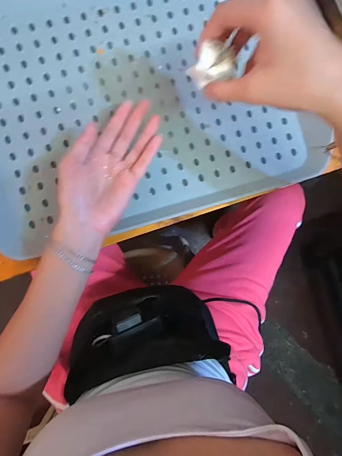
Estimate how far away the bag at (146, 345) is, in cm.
42.3
